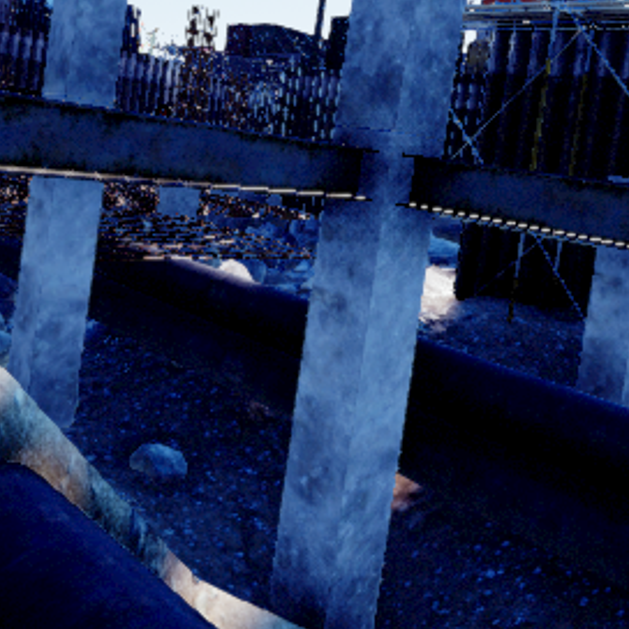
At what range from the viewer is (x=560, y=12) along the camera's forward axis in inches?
510

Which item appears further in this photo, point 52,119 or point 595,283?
point 595,283

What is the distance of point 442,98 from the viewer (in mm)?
5357

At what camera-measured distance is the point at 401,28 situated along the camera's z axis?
4970 mm

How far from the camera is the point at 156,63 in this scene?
36.0m

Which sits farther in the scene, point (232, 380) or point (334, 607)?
point (232, 380)

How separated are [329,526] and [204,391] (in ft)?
21.2

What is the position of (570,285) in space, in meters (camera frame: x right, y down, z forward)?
(5.02, -0.61, 14.16)

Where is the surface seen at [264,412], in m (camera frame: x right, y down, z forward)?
(-0.68, 1.37, 11.58)

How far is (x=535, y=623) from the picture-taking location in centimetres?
731

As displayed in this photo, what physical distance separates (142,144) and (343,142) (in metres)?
1.82

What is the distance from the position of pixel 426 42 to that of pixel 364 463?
10.3 ft

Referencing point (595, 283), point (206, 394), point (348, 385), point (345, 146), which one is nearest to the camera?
point (345, 146)

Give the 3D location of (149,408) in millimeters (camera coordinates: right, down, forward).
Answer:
(-2428, 1301, 11832)

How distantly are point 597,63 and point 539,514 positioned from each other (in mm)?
9945

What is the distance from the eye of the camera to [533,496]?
6.84 meters

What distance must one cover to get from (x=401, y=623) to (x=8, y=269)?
10.0m

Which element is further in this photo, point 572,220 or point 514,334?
point 514,334

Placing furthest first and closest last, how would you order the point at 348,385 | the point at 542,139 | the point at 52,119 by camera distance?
1. the point at 542,139
2. the point at 348,385
3. the point at 52,119

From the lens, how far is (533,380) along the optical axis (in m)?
7.36

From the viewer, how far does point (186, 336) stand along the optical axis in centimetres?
1054

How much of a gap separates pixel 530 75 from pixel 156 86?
25988 millimetres

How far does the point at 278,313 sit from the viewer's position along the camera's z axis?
9658 mm
